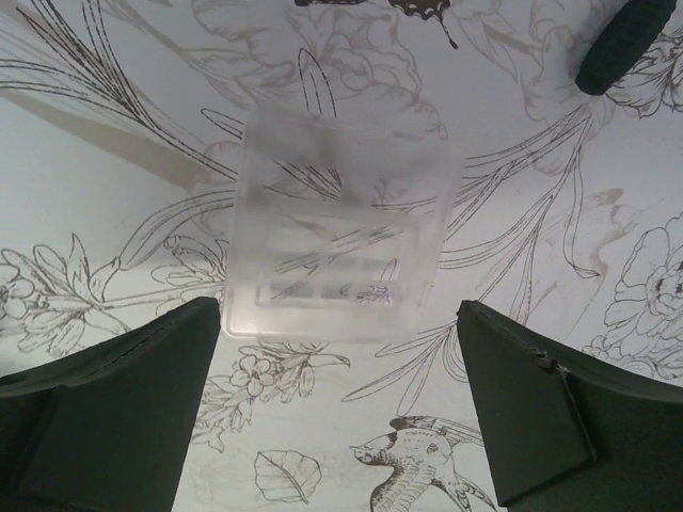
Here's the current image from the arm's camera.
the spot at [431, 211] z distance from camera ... 191 mm
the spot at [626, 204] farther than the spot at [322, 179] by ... 56 mm
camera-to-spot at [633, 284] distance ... 251 mm
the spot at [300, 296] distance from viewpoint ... 186 mm
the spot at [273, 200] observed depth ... 167 mm
